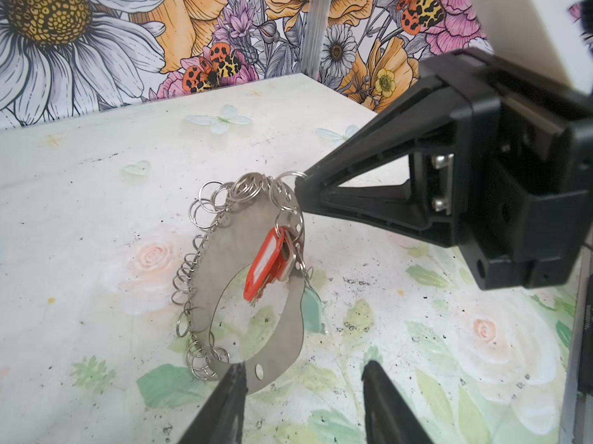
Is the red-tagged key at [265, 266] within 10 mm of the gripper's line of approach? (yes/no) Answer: No
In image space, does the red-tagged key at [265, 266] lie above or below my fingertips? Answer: Above
